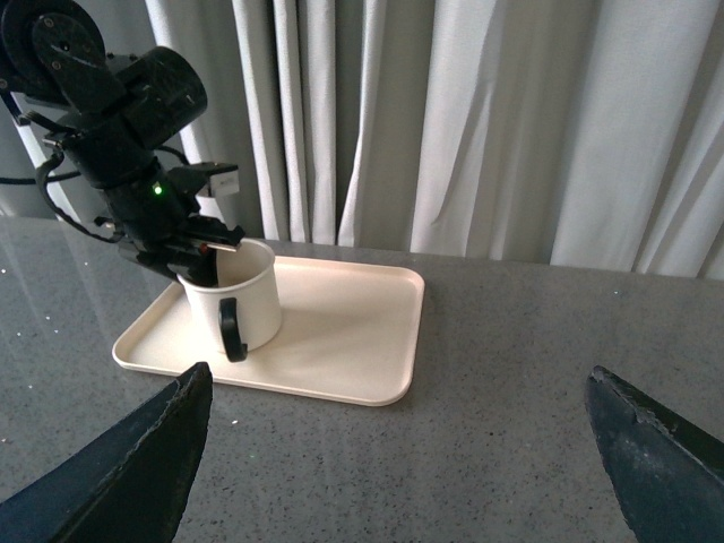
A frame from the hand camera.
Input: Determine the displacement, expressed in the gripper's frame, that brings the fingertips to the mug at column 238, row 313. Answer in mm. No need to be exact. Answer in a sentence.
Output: In gripper coordinates, the offset from the fingertips to the mug at column 238, row 313 is 125 millimeters to the left, 171 millimeters down and 271 millimeters forward.
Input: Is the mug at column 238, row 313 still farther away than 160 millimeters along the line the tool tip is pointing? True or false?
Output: True.
